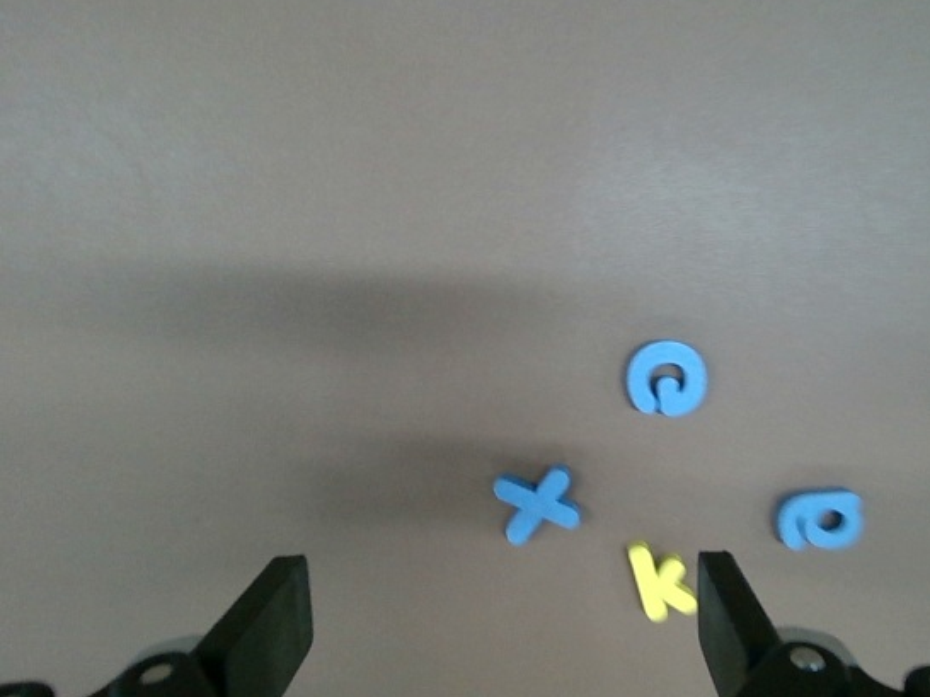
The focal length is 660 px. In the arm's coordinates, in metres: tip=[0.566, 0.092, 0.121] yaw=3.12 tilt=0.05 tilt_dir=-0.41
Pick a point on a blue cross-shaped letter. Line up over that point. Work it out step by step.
Blue cross-shaped letter: pixel (539, 501)
Where the gripper would land: (532, 440)
Offset right in the image ≈ 0.004 m
Offset up in the image ≈ -0.024 m
Image right, in the arm's axes = (cos(yaw), sin(yaw)) = (cos(3.12), sin(3.12)) = (-1.000, 0.022)
Image up, in the arm's axes = (-sin(yaw), cos(yaw)) = (-0.022, -1.000)
Move = offset right × image right + offset up × image up = 0.004 × (-1.000, 0.022) + (-0.024) × (-0.022, -1.000) = (-0.003, 0.024) m
Goal = tip + move = (0.566, 0.092) + (-0.003, 0.024) = (0.563, 0.116) m
Length of the move = √((-0.003)² + 0.024²) = 0.024 m
Lined up to begin with (within 0.02 m)? 0.024 ≥ 0.02, so no
